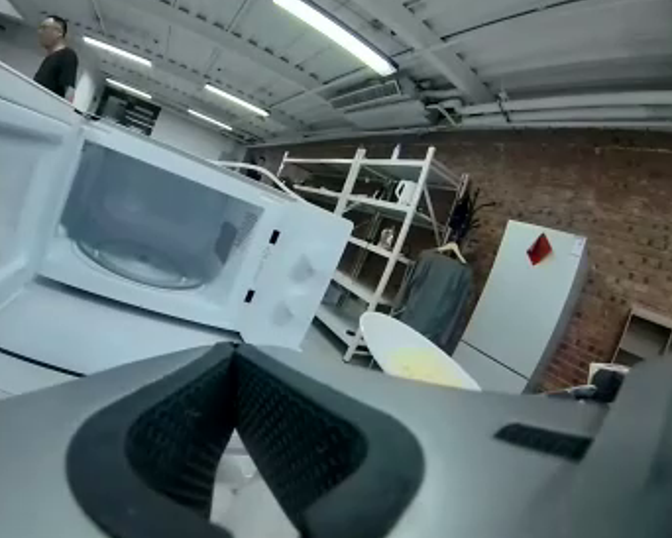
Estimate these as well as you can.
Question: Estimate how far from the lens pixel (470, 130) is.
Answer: 2.96 m

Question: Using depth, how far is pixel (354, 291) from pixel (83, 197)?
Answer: 2.57 m

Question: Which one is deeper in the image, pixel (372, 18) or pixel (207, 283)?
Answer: Pixel (372, 18)

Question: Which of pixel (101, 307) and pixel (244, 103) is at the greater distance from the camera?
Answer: Pixel (244, 103)

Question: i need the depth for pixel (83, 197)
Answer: 0.43 m

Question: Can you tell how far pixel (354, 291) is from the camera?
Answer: 2.89 m

